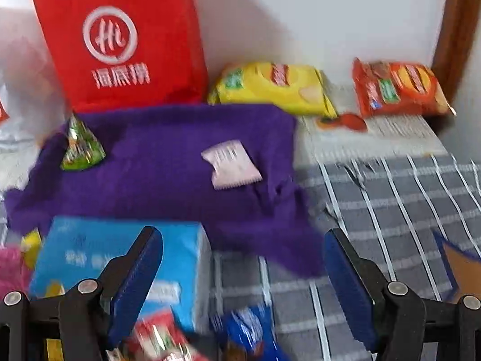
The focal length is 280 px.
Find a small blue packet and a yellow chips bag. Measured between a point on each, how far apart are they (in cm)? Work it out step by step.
Small blue packet: at (246, 338), depth ≈ 18.5 cm
Yellow chips bag: at (293, 88), depth ≈ 40.9 cm
Offset across the image ≈ 25.9 cm
Depth offset = 40.9 − 18.5 = 22.4 cm
Total distance = √(offset across the image² + depth offset²) = √(25.9² + 22.4²) = 34.2 cm
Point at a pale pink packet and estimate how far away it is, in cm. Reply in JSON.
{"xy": [233, 167], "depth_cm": 31.6}
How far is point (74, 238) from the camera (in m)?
0.205
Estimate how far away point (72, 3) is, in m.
0.278
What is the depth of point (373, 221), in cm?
27.1
